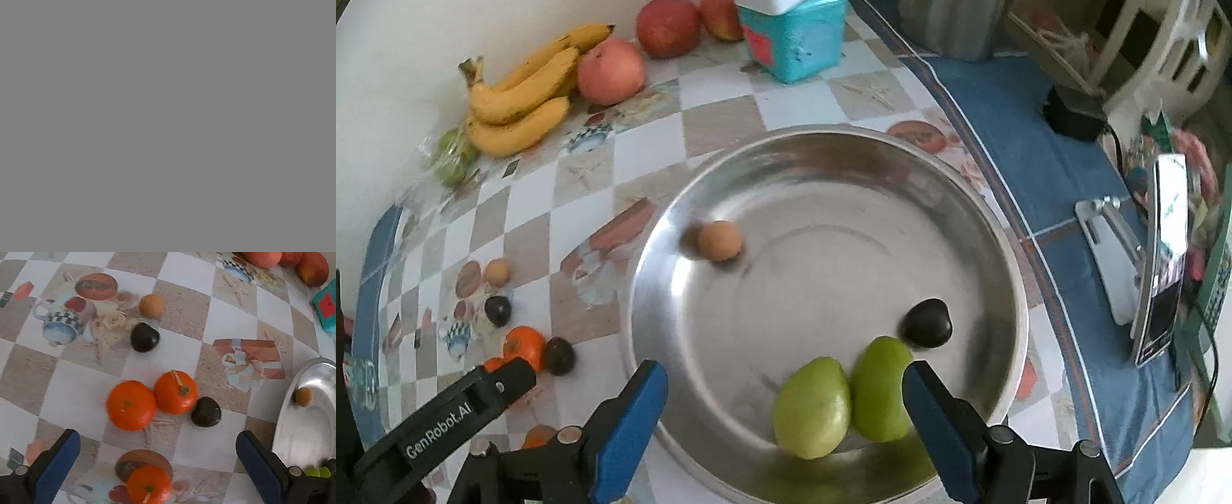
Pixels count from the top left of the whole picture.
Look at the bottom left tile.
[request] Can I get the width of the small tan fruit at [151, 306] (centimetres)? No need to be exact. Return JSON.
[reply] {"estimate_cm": 3}
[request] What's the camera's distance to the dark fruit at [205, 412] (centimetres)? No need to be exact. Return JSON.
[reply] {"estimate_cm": 16}
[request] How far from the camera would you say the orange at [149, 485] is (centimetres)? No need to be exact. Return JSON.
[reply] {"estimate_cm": 13}
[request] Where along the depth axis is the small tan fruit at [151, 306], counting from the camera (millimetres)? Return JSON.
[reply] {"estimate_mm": 174}
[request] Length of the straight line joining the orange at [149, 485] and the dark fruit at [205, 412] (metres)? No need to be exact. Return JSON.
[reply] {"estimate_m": 0.08}
